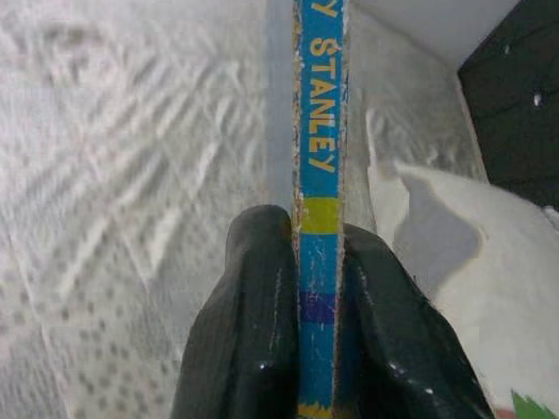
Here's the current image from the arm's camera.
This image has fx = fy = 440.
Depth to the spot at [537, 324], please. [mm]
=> ~422 mm
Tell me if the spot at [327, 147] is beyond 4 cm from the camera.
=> yes
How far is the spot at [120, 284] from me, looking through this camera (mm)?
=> ~403 mm
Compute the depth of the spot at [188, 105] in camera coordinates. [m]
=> ~0.608 m
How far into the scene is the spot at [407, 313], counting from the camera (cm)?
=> ~6.4 cm
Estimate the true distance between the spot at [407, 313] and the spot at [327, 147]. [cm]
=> ~2.9 cm
